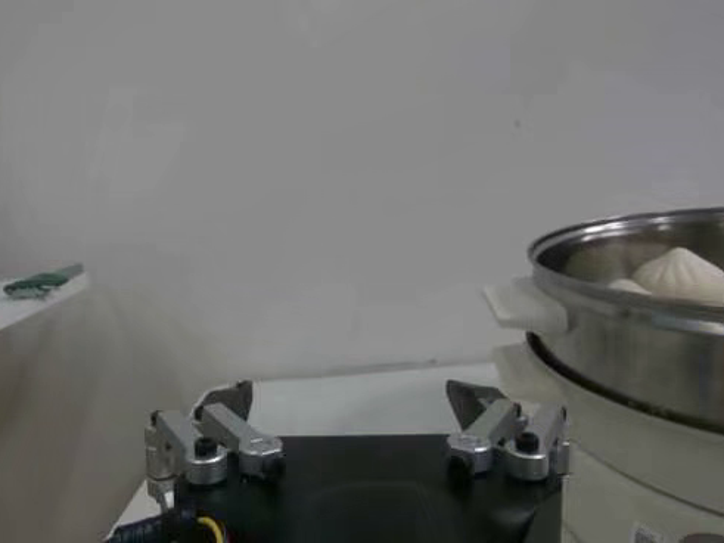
the spot at [233, 49] depth from viewpoint	62 centimetres
the spot at [379, 120] range from camera	64 centimetres
the spot at [379, 120] → the spot at [176, 241] length	33 centimetres
closest between the spot at [592, 294] and the spot at [313, 326]	The spot at [592, 294]
line length the spot at [395, 27] to the spot at [592, 294]	45 centimetres
